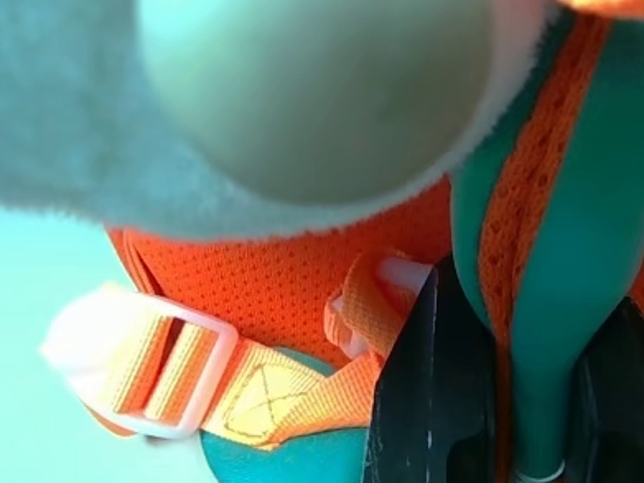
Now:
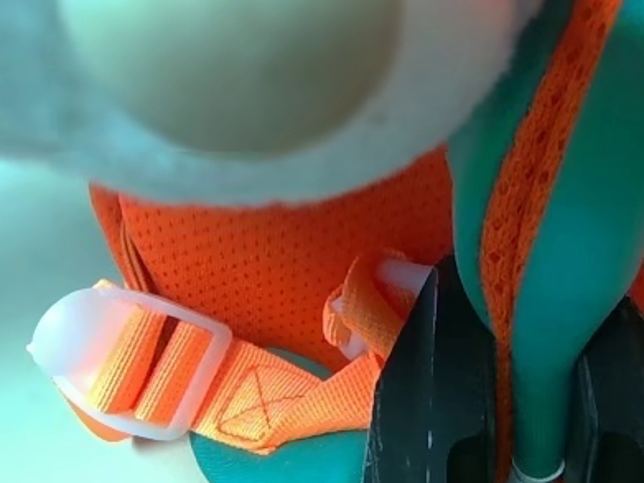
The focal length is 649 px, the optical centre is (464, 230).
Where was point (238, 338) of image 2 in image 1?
[243, 338]
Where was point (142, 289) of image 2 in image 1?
[148, 292]
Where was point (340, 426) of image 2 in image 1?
[341, 423]
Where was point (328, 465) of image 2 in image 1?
[333, 462]
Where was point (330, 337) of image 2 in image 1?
[331, 336]
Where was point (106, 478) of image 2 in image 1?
[113, 477]
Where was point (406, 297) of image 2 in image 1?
[406, 296]
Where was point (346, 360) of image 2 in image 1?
[348, 358]
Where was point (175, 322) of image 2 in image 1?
[181, 323]
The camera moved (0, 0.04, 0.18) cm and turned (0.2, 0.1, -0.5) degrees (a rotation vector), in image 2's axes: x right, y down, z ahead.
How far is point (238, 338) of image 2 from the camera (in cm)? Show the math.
Match in image 1: (243, 338)
Lens distortion: small
With the camera's turn undone = (243, 338) rotated by (-0.2, -0.1, 0.5) degrees = (241, 338)
Shift in x = 241 − 238 = 3 px, too small to triangulate
Estimated depth ≈ 15.3 cm
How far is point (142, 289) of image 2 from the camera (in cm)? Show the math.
Match in image 1: (148, 292)
Lens distortion: small
With the camera's turn undone = (148, 292) rotated by (-0.2, -0.1, 0.5) degrees = (146, 292)
Shift in x = 146 − 142 = 4 px, too small to triangulate
Estimated depth ≈ 15.0 cm
